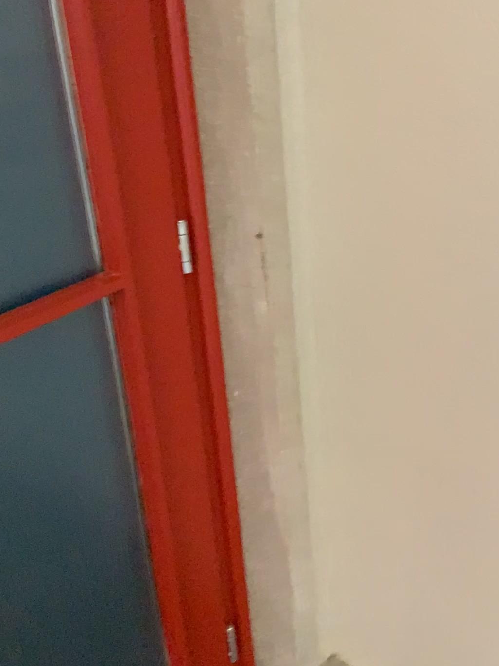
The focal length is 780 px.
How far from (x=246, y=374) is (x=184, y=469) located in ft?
0.69

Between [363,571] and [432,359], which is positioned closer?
[432,359]

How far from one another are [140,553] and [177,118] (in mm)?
729

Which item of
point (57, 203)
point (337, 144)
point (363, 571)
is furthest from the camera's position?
point (363, 571)

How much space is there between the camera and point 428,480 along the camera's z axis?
4.55ft

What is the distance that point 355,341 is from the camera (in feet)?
4.51

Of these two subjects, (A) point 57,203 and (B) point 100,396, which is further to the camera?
(B) point 100,396

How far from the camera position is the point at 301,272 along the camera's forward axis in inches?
54.8

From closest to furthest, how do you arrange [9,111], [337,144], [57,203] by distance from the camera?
1. [9,111]
2. [57,203]
3. [337,144]

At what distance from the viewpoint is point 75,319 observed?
3.86 ft

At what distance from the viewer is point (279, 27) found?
46.1 inches

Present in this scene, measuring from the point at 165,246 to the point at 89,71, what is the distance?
317mm

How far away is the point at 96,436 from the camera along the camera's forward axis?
4.11ft

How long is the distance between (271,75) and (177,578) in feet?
2.98

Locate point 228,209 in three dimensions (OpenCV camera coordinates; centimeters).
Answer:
(-3, -19, 122)

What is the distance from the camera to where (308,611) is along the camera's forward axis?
5.66ft

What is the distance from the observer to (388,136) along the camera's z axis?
3.83 feet

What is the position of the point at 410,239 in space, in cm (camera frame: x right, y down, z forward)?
(25, -15, 121)

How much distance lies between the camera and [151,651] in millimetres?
1462

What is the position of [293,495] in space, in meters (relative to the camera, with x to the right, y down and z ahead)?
(0.09, 0.32, 1.58)

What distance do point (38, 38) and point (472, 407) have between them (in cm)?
85

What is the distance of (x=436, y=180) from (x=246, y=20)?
362 millimetres

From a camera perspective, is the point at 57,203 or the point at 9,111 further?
the point at 57,203
